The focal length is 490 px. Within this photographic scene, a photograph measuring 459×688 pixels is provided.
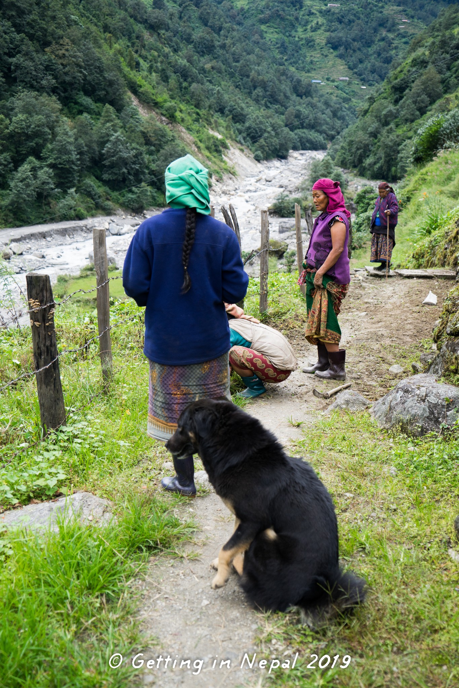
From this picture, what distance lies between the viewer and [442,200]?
14.3m

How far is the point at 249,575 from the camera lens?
7.29ft

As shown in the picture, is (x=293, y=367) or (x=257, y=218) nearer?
(x=293, y=367)

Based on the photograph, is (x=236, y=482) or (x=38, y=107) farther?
(x=38, y=107)

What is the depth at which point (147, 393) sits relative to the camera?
4566 mm

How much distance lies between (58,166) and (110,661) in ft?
128

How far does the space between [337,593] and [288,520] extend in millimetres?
348

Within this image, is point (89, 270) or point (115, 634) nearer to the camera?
point (115, 634)

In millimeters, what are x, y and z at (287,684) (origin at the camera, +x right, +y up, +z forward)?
(216, -1266, 1835)

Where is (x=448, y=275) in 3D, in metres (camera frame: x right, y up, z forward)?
(3.98, 1.25, 8.98)

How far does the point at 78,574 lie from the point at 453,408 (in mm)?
2655

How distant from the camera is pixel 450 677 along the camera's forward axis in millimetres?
1787

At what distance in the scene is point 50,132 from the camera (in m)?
36.5

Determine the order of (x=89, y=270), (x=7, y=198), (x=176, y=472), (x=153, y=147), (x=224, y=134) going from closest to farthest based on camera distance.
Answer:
(x=176, y=472), (x=89, y=270), (x=7, y=198), (x=153, y=147), (x=224, y=134)

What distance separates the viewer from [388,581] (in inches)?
89.7

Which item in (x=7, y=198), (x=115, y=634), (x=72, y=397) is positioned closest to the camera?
(x=115, y=634)

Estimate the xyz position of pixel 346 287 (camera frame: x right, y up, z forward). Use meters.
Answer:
(1.19, 0.58, 5.04)

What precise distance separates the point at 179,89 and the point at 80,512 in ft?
243

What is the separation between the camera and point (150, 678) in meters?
1.86

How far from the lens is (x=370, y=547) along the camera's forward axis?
2543 mm

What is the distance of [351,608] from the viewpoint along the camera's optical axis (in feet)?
6.88

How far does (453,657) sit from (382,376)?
140 inches

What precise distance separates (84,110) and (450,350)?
47.9 metres
